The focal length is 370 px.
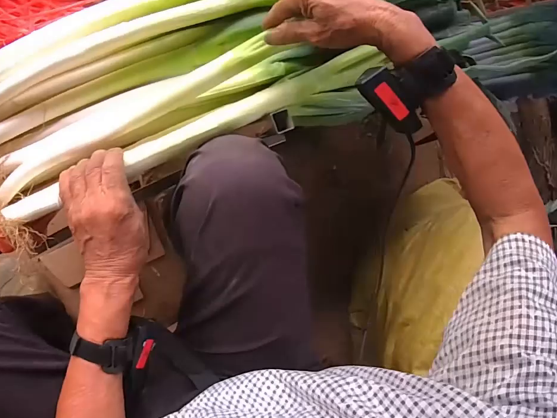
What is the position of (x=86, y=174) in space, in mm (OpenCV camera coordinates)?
(-195, -40, 338)

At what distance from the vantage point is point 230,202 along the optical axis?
334 mm

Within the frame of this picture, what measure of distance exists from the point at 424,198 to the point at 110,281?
962 millimetres

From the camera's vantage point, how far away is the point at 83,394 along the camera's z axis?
29.6 centimetres

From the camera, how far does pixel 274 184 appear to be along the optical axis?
349 millimetres

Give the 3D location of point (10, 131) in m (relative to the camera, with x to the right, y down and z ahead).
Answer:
(-0.317, -0.105, 0.350)

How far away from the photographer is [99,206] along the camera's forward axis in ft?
1.066

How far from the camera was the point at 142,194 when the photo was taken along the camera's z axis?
2.376ft

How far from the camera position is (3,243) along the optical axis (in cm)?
31.1

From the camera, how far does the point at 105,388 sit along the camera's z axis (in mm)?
306

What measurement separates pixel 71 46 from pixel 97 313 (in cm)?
32.4

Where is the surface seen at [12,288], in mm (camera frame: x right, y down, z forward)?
(-519, 147, 567)

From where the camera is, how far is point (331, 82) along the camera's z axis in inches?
16.84

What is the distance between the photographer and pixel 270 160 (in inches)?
14.00
